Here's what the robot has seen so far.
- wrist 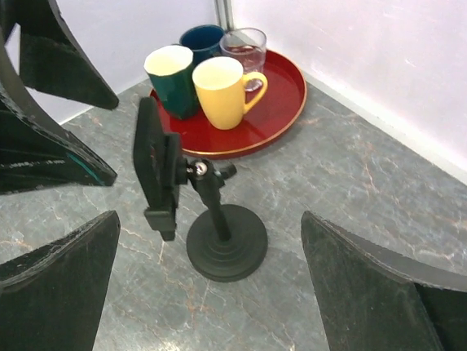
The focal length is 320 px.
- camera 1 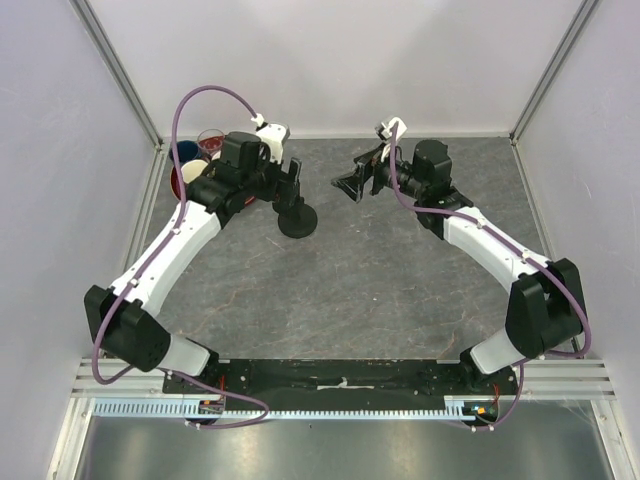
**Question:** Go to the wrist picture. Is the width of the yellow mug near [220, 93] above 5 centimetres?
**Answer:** yes

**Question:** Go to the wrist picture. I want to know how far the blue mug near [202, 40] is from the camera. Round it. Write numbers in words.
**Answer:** sixty-three centimetres

